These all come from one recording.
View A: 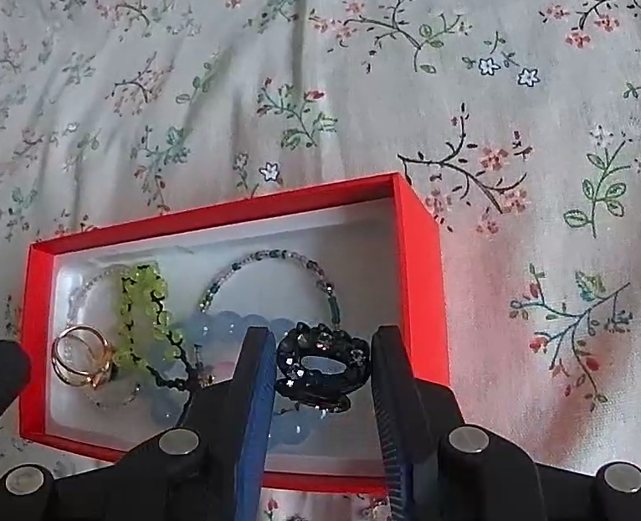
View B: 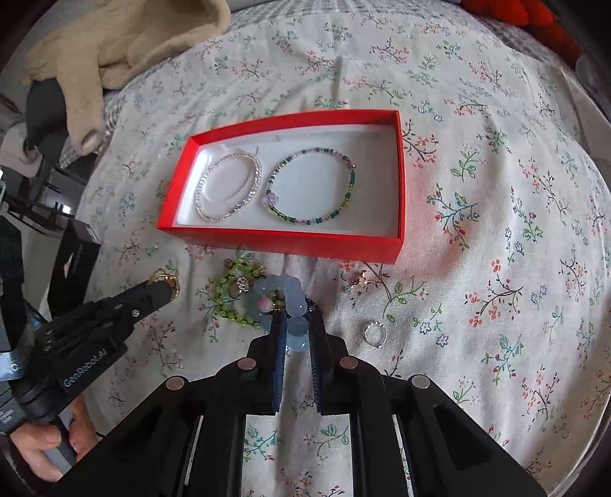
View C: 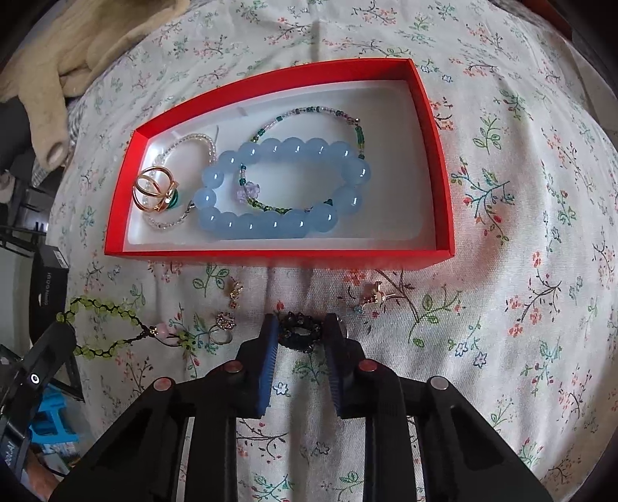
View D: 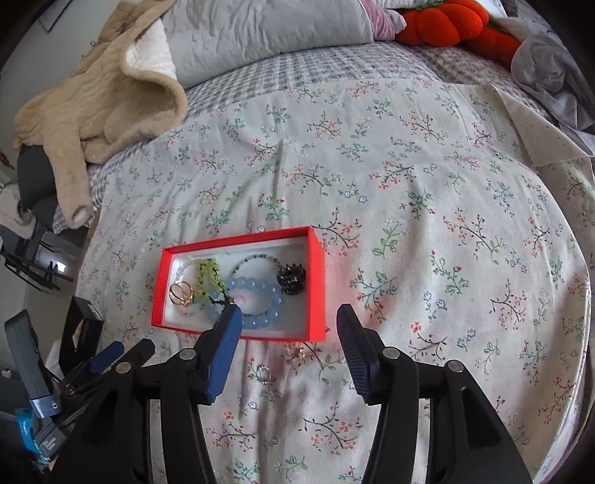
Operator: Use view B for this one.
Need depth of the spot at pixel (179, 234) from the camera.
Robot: 7.0 inches
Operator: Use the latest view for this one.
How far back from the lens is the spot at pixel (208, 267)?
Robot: 9.2 inches
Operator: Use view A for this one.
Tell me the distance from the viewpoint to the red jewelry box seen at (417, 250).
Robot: 6.2 inches
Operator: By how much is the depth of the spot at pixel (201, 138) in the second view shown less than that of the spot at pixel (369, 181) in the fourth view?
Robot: 2.7 inches
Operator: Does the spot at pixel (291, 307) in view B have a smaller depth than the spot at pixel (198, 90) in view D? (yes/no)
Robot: yes
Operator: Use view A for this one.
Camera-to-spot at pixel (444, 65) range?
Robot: 8.4 inches
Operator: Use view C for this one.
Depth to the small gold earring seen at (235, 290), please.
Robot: 5.7 inches
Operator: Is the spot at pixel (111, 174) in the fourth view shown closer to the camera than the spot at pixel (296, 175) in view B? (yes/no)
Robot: no
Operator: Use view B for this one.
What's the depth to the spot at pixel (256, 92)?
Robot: 10.4 inches
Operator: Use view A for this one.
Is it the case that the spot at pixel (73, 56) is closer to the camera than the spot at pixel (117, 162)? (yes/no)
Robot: no
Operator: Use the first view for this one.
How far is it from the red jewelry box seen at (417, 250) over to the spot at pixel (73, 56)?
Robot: 13.5 inches
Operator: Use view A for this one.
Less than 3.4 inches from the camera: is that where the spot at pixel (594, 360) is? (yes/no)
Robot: no
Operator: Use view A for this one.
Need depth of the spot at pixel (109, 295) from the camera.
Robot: 8.7 inches
